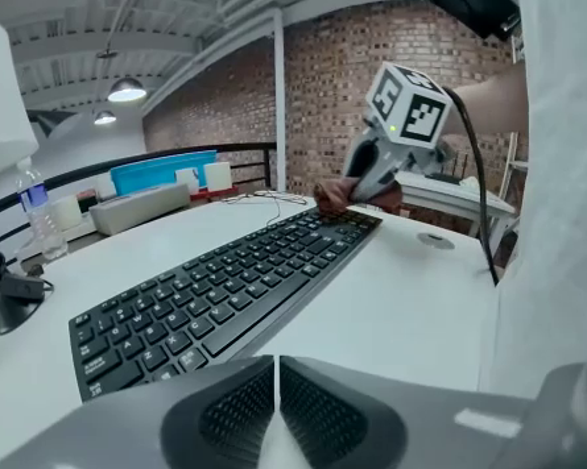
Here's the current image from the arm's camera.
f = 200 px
* **point-to-point distance the point at (286, 373)–the keyboard @ (226, 293) (centimeters):** 9.3
* **the point at (384, 393) or the keyboard @ (226, 293) in front:** point at (384, 393)
* **the point at (264, 235) ↔ the point at (300, 113) distance (centimeters):** 227.1
* **the point at (286, 373) depth from viewpoint (centimeters):** 8.8
* **depth at the point at (284, 366) (centimeters):** 9.1
